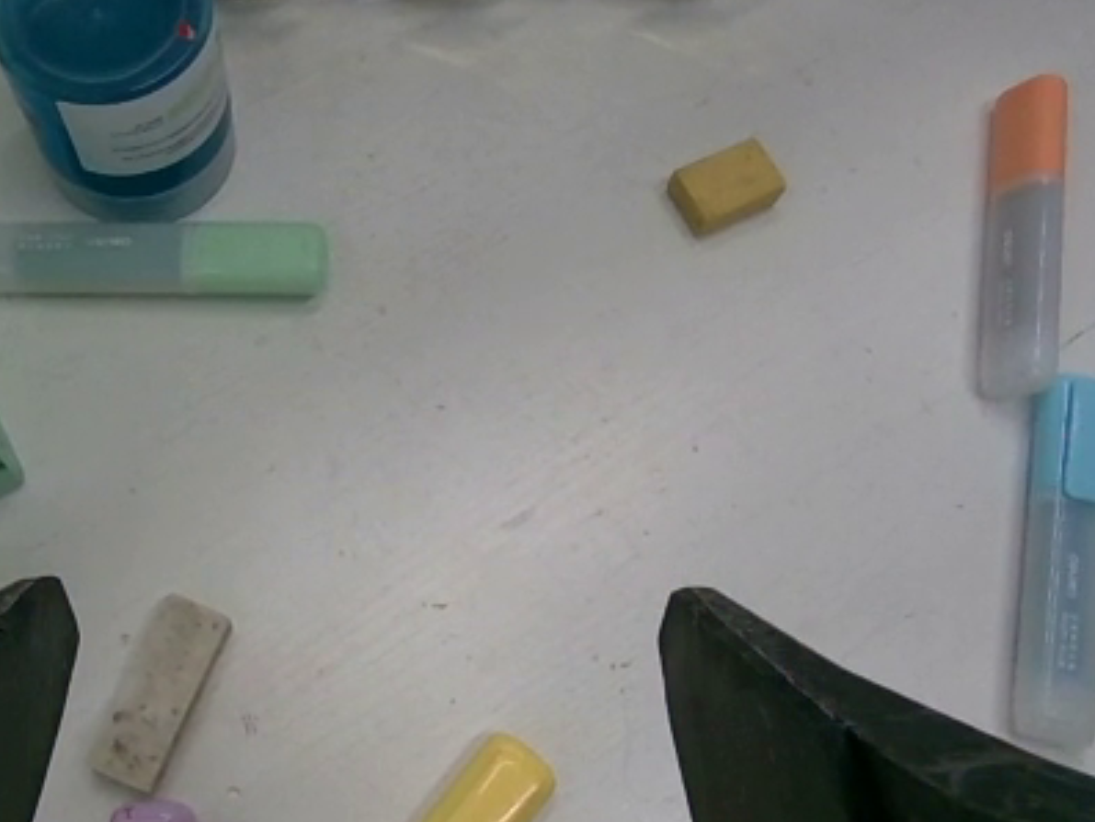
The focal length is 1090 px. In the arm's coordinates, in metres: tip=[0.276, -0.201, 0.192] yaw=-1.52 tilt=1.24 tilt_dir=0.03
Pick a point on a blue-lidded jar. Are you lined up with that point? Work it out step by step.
Blue-lidded jar: at (100, 6)
Spot straight below the gripper: (353, 753)
Error right in the image ≈ -0.075 m
Error up in the image ≈ 0.193 m
Image right, in the arm's axes = (cos(yaw), sin(yaw)) = (cos(-1.52), sin(-1.52)) = (0.051, -0.999)
Image up, in the arm's axes = (-sin(yaw), cos(yaw)) = (0.999, 0.051)
Move = error right × image right + error up × image up = -0.075 × (0.051, -0.999) + 0.193 × (0.999, 0.051) = (0.189, 0.085) m
Goal = tip + move = (0.276, -0.201) + (0.189, 0.085) = (0.465, -0.116) m
Distance to move = √(0.189² + 0.085²) = 0.207 m
Lined up (within 0.02 m)? 0.207 ≥ 0.02, so no
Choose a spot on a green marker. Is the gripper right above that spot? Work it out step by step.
Green marker: at (1, 257)
Spot straight below the gripper: (353, 753)
Error right in the image ≈ -0.116 m
Error up in the image ≈ 0.152 m
Image right, in the arm's axes = (cos(yaw), sin(yaw)) = (cos(-1.52), sin(-1.52)) = (0.051, -0.999)
Image up, in the arm's axes = (-sin(yaw), cos(yaw)) = (0.999, 0.051)
Move = error right × image right + error up × image up = -0.116 × (0.051, -0.999) + 0.152 × (0.999, 0.051) = (0.146, 0.124) m
Goal = tip + move = (0.276, -0.201) + (0.146, 0.124) = (0.422, -0.077) m
Distance to move = √(0.146² + 0.124²) = 0.192 m
Lined up (within 0.02 m)? 0.192 ≥ 0.02, so no
